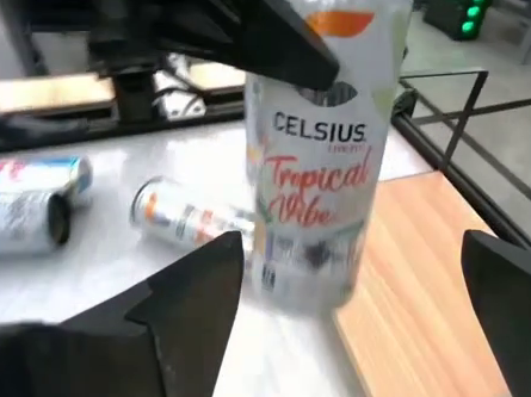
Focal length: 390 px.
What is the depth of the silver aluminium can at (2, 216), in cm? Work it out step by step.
Actual size: about 5.5 cm
Edges: (1, 194), (4, 255)
Size in the image = sqrt((4 - 1)^2 + (255 - 194)^2) = 61 px
Distance = focal length * actual size / size in the image = 390 * 5.5 / 61 = 35.2 cm
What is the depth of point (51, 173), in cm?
38.4
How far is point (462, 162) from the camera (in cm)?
195.2
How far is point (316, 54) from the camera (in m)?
0.131
